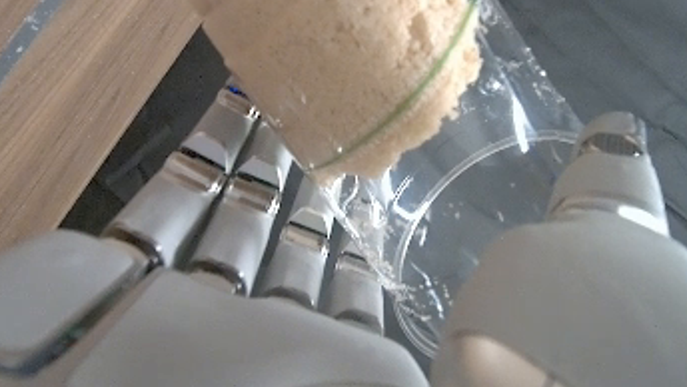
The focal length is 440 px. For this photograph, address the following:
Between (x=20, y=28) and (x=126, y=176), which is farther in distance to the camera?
(x=126, y=176)

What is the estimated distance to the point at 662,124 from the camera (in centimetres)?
71.8

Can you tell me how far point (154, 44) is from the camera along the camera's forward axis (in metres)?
0.45

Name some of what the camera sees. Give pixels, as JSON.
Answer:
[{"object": "sugar cup", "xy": [338, 16]}]

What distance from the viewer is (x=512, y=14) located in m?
0.66

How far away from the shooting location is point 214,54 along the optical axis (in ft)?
1.81

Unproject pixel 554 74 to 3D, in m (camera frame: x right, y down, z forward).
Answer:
(0.320, -0.167, 0.676)

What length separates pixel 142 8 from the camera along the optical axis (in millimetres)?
376

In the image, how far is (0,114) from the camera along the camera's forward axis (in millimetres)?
276

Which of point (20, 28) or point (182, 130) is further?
point (182, 130)

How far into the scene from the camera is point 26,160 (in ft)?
1.11

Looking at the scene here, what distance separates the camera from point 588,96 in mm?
688

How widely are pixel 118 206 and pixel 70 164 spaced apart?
0.360 ft

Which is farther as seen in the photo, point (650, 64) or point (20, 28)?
point (650, 64)

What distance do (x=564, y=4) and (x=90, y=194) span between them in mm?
708

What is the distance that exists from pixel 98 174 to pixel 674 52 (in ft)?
2.86

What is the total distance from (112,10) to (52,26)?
65mm

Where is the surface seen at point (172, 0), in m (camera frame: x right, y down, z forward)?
(-0.163, -0.170, 0.422)
